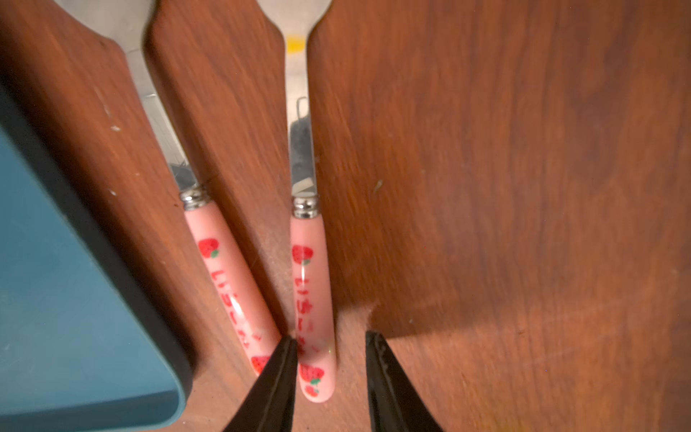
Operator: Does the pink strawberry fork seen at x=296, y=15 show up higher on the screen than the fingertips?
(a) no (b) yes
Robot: (b)
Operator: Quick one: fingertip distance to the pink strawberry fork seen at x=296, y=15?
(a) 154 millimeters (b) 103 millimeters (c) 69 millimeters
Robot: (b)
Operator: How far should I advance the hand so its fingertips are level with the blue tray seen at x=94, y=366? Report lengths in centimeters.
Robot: 1.0 centimeters
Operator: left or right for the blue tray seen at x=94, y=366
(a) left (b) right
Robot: (a)
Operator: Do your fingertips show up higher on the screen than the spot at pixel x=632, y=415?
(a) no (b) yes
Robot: (b)
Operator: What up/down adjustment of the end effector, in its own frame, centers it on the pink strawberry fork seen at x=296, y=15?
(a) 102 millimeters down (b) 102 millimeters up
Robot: (b)
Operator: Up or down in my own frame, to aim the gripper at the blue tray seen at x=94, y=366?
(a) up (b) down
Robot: (b)
